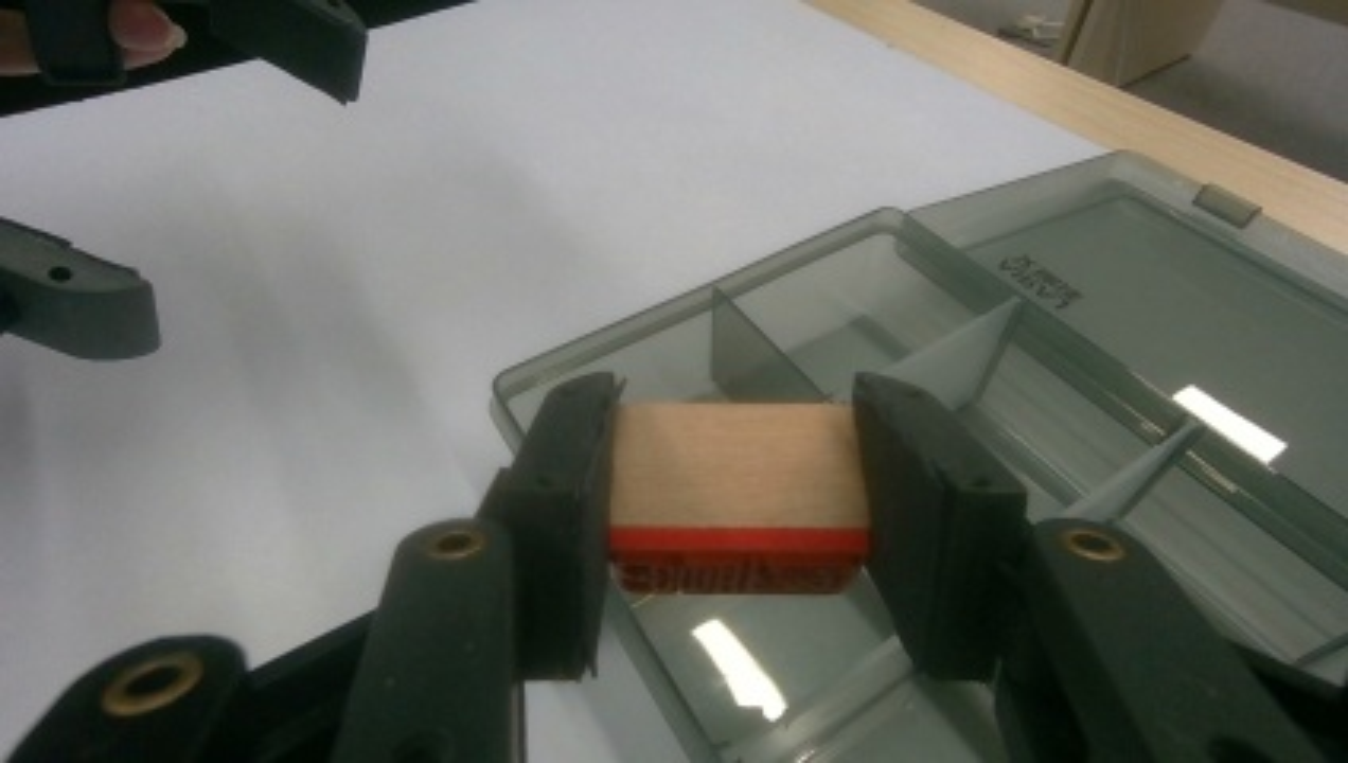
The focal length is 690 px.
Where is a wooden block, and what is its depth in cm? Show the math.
Location: (742, 516)
Endpoints: (739, 405), (739, 592)
Apparent span = 592 - 405 = 187 px
Physical span ~ 2.3 cm
Distance = focal length * physical span / apparent span = 690 * 2.3 / 187 = 8.5 cm
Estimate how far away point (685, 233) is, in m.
0.269
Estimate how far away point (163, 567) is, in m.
0.181
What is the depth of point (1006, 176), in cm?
29.0
